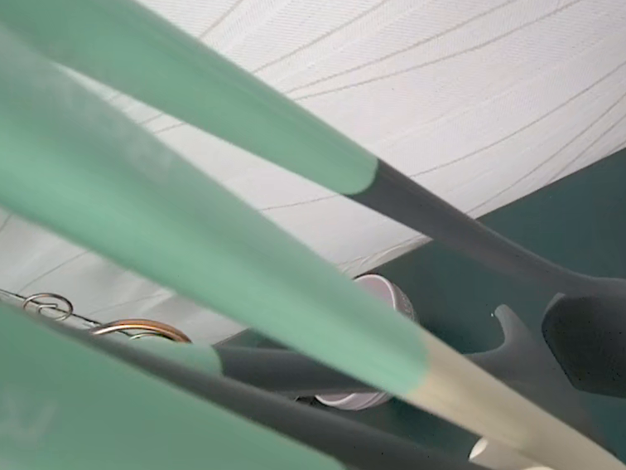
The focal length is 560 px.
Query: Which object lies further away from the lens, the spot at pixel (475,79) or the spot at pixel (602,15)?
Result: the spot at pixel (475,79)
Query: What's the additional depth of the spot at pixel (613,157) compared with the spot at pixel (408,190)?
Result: approximately 28.6 centimeters
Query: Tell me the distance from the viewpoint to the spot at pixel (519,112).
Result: approximately 44.8 centimeters
